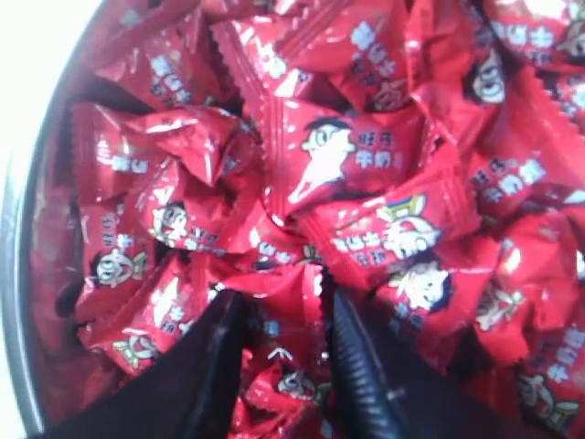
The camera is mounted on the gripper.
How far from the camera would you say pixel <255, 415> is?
Estimated at 12.5 cm.
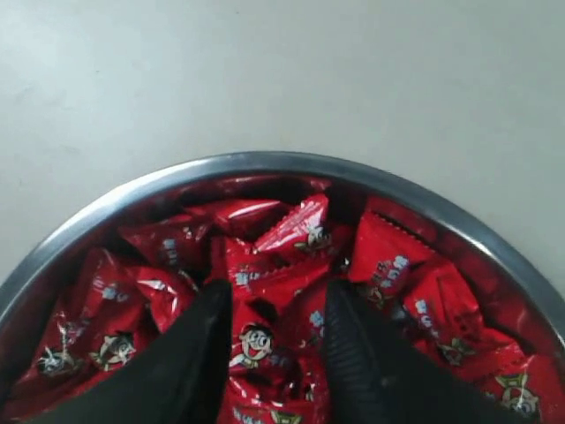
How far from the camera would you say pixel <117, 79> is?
Estimated at 20.1 cm.
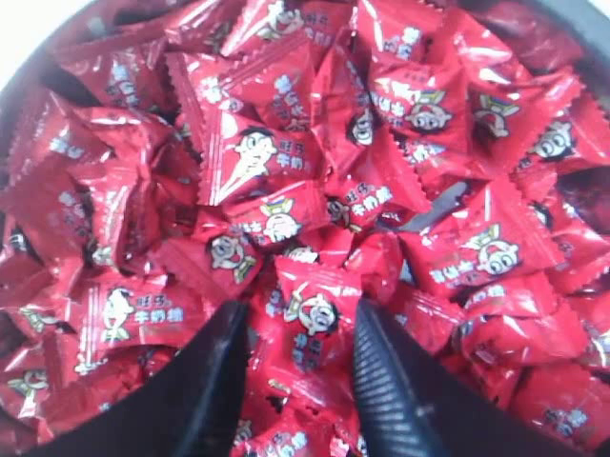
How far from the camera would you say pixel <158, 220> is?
Estimated at 14.6 cm.
